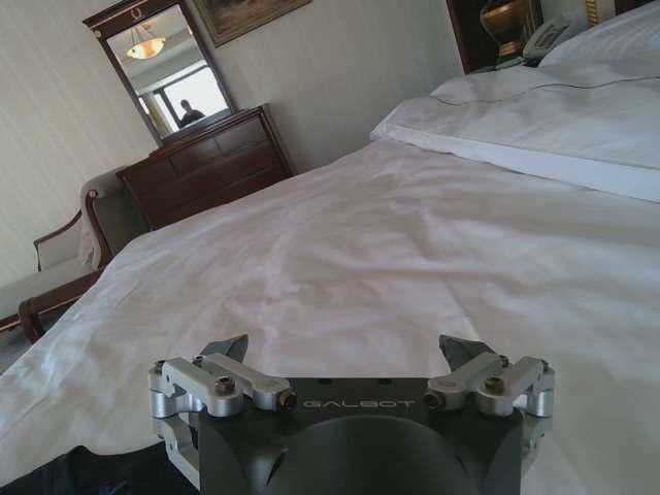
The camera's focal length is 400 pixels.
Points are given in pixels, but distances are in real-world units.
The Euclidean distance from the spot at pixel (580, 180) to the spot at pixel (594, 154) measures 49 millimeters.
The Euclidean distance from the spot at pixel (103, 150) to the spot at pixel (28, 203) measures 832 millimeters.
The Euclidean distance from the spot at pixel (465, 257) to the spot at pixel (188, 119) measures 3133 millimeters.
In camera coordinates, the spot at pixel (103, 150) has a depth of 3273 millimeters.
